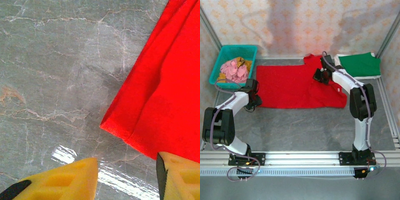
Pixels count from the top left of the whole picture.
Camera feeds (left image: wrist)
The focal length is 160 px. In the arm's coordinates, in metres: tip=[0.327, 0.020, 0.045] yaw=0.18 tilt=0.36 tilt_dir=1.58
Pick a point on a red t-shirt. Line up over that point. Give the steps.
Red t-shirt: pixel (194, 83)
Going straight down, the gripper lands at: (124, 142)
Gap right in the picture ≈ 0.053 m
Gap up in the picture ≈ 0.043 m
Picture right, in the arm's axes = (cos(yaw), sin(yaw)) = (cos(0.18), sin(0.18)) = (0.984, 0.179)
Picture up, in the arm's axes = (-sin(yaw), cos(yaw)) = (-0.179, 0.984)
Move = gap right · picture right + gap up · picture up = 0.053 · (0.984, 0.179) + 0.043 · (-0.179, 0.984) = (0.044, 0.052) m
New position = tip + move = (0.327, 0.020) + (0.044, 0.052) = (0.371, 0.072) m
Distance to move = √(0.044² + 0.052²) = 0.068 m
Lined up to begin with (within 0.02 m)? 0.068 ≥ 0.02, so no
